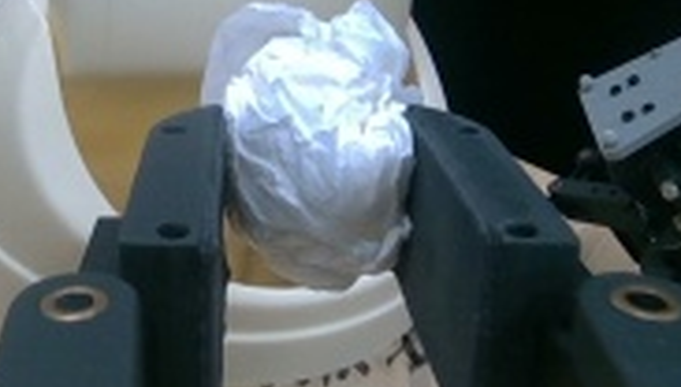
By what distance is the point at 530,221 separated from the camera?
0.263 ft

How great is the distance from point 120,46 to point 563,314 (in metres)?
0.112

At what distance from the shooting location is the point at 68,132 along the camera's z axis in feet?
0.529

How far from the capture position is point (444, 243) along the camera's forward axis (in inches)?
3.48

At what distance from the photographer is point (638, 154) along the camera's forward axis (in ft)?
1.022

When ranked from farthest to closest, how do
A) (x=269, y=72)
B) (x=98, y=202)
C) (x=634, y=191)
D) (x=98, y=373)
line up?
1. (x=634, y=191)
2. (x=98, y=202)
3. (x=269, y=72)
4. (x=98, y=373)

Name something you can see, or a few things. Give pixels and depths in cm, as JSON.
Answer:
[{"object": "crumpled white paper ball", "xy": [318, 139], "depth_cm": 9.6}]

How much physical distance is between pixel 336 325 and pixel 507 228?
103mm

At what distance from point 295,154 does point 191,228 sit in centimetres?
2.4

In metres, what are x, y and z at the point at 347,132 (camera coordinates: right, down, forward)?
(0.001, -0.007, 0.097)

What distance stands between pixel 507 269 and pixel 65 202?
0.350 ft

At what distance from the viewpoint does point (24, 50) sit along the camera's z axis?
0.162 meters

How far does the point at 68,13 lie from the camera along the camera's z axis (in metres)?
0.159

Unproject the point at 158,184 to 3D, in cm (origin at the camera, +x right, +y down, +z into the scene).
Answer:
(-1.9, -0.1, 8.3)

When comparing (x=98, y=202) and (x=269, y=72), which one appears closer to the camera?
(x=269, y=72)

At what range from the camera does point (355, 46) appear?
0.364 ft

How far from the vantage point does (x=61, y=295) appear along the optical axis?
0.068 metres

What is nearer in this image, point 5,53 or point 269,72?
point 269,72
